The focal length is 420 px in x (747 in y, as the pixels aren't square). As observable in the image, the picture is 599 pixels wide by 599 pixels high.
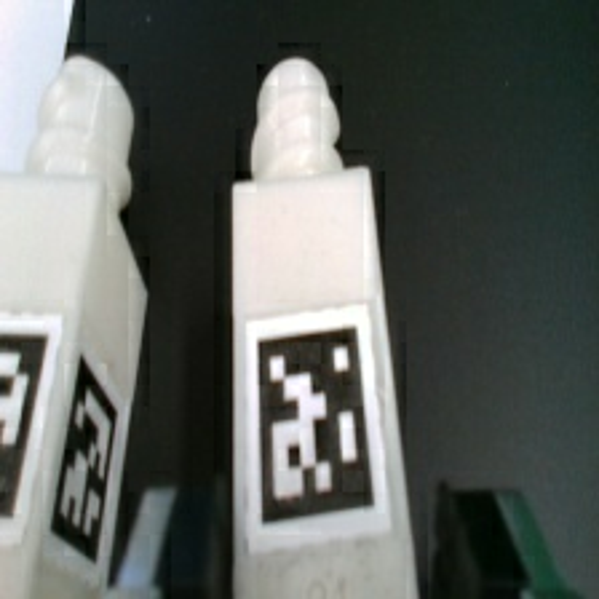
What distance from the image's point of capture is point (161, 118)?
14.3 cm

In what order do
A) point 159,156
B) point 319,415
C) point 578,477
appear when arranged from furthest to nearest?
point 159,156 → point 578,477 → point 319,415

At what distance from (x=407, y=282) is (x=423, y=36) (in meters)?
0.058

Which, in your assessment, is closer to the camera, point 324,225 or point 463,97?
point 324,225

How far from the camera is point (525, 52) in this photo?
14.8cm

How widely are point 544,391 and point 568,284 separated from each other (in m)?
0.022

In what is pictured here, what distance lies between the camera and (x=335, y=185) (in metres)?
0.094

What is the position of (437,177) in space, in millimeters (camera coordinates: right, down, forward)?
(42, -21, 133)

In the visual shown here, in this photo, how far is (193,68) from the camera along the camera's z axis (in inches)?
5.85

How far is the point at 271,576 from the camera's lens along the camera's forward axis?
71 mm

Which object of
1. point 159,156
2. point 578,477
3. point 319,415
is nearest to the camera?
point 319,415

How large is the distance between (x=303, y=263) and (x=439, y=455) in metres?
0.049

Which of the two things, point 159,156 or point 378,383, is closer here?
point 378,383

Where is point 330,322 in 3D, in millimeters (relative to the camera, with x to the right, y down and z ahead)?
(5, 3, 84)

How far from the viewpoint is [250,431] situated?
0.255ft

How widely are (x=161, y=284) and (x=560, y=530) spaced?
4.42 inches

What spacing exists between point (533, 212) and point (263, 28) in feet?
0.317

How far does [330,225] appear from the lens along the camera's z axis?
0.298 feet

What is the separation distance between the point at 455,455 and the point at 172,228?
0.294 feet

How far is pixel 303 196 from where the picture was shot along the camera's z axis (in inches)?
3.66

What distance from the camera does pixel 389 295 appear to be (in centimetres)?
12.2

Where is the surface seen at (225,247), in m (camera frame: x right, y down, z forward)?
(-0.024, -0.008, 0.128)

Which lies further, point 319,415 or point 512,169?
point 512,169
